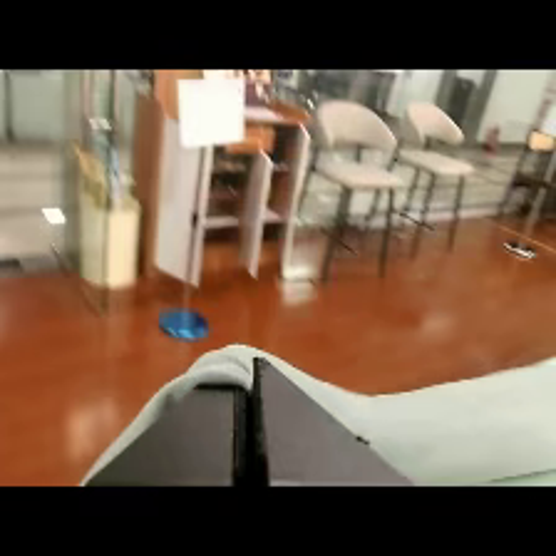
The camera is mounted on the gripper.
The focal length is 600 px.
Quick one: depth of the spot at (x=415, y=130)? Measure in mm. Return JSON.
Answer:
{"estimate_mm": 3875}
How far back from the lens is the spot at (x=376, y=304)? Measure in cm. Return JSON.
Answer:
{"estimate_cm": 330.5}
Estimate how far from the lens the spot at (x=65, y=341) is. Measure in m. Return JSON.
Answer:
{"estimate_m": 2.472}
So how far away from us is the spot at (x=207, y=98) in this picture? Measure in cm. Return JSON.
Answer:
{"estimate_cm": 210.8}
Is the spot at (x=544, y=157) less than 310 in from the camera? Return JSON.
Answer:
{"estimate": true}
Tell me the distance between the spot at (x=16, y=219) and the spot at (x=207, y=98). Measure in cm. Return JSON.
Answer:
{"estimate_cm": 140.4}
